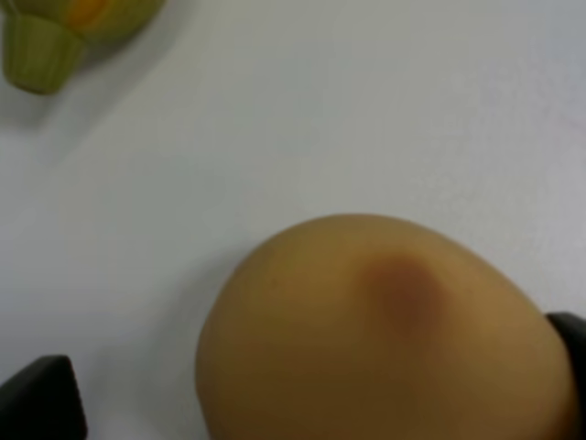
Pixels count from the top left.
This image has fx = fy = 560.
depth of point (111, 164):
0.158 metres
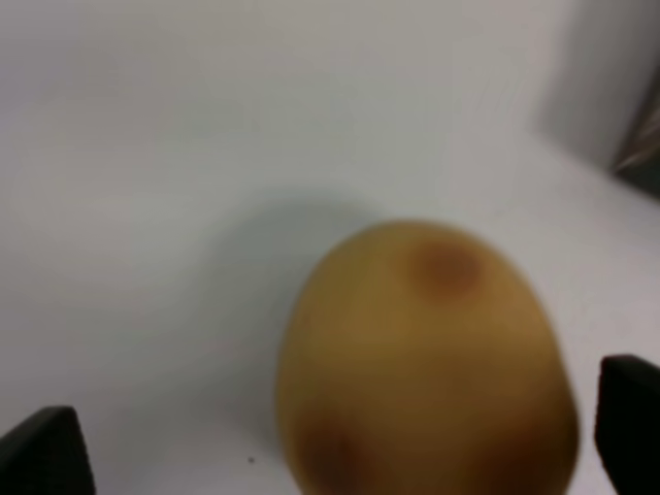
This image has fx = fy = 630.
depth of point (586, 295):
0.164 metres
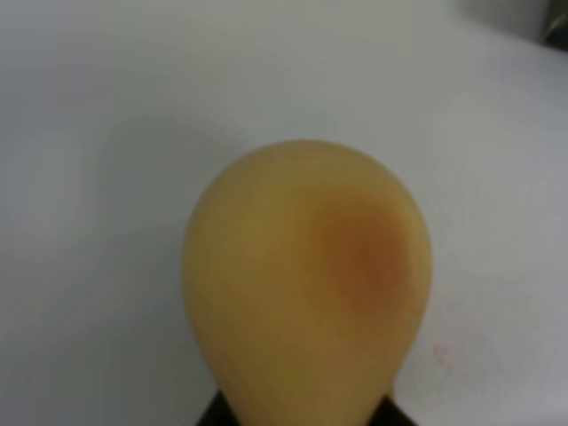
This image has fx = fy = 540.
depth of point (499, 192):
0.137 metres
